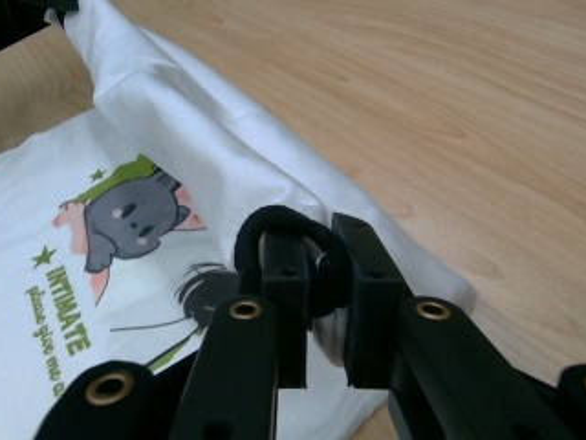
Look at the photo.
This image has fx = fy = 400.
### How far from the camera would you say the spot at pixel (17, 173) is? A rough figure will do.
approx. 0.30 meters

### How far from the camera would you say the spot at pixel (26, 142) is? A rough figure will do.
approx. 0.32 meters

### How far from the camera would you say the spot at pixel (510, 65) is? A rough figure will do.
approx. 0.27 meters

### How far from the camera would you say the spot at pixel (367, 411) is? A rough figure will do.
approx. 0.16 meters

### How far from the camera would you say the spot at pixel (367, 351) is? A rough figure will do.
approx. 0.08 meters

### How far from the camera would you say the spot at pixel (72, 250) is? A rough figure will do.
approx. 0.24 meters

